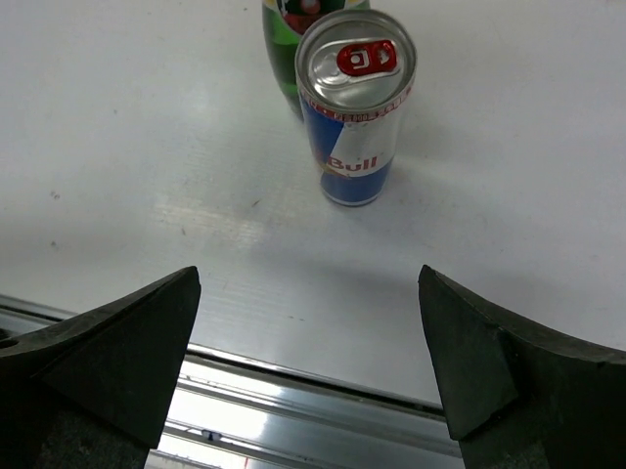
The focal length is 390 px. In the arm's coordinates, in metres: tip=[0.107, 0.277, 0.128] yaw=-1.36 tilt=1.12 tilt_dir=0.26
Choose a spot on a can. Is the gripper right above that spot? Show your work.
Can: pixel (357, 54)
Going straight down, the gripper lands at: (332, 300)
Offset right in the image ≈ 0.021 m
Offset up in the image ≈ 0.093 m
Image right, in the arm's axes = (cos(yaw), sin(yaw)) = (cos(-1.36), sin(-1.36)) = (0.209, -0.978)
Image up, in the arm's axes = (-sin(yaw), cos(yaw)) = (0.978, 0.209)
Move = offset right × image right + offset up × image up = 0.021 × (0.209, -0.978) + 0.093 × (0.978, 0.209) = (0.095, -0.001) m
Target = tip + move = (0.107, 0.277) + (0.095, -0.001) = (0.202, 0.276) m
Length of the move = √(0.095² + (-0.001)²) = 0.095 m
Lined up (within 0.02 m)? 0.095 ≥ 0.02, so no
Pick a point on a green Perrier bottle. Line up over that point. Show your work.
Green Perrier bottle: pixel (288, 19)
Going straight down, the gripper lands at: (332, 300)
Offset right in the image ≈ -0.015 m
Offset up in the image ≈ 0.137 m
Image right, in the arm's axes = (cos(yaw), sin(yaw)) = (cos(-1.36), sin(-1.36)) = (0.209, -0.978)
Image up, in the arm's axes = (-sin(yaw), cos(yaw)) = (0.978, 0.209)
Move = offset right × image right + offset up × image up = -0.015 × (0.209, -0.978) + 0.137 × (0.978, 0.209) = (0.131, 0.043) m
Target = tip + move = (0.107, 0.277) + (0.131, 0.043) = (0.238, 0.320) m
Length of the move = √(0.131² + 0.043²) = 0.138 m
Already lined up (within 0.02 m)? 0.138 ≥ 0.02, so no
